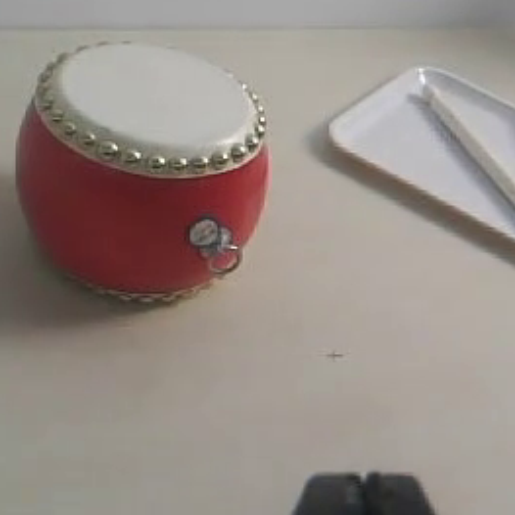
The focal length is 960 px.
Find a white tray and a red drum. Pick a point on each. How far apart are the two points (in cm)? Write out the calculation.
White tray: at (390, 130), depth: about 75.2 cm
Red drum: at (141, 140), depth: about 46.8 cm
Gap across the image: about 13.9 cm
Depth gap = 75.2 - 46.8 = 28.4 cm
Total distance = sqrt(gap across the image^2 + depth gap^2) = sqrt(13.9^2 + 28.4^2) = 31.6 cm
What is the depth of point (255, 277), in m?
0.578
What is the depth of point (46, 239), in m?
0.516
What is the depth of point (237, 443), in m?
0.475
